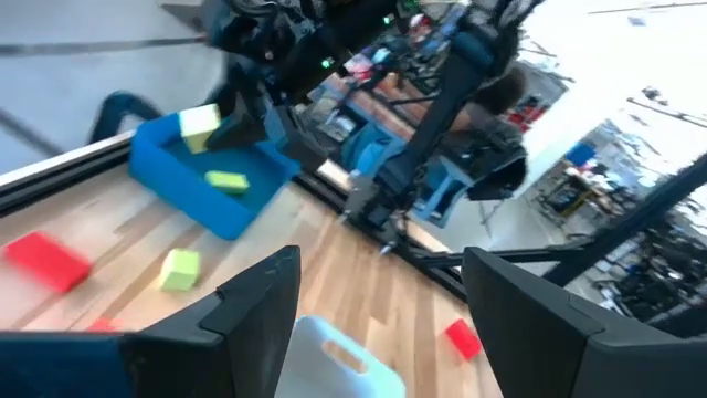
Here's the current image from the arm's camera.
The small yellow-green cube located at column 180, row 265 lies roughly 34.3 centimetres from the fingertips.
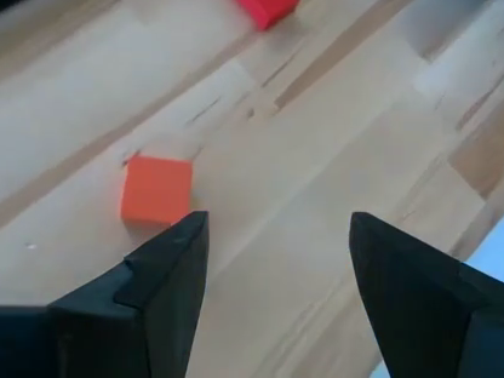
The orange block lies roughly 9.0 centimetres from the fingertips.
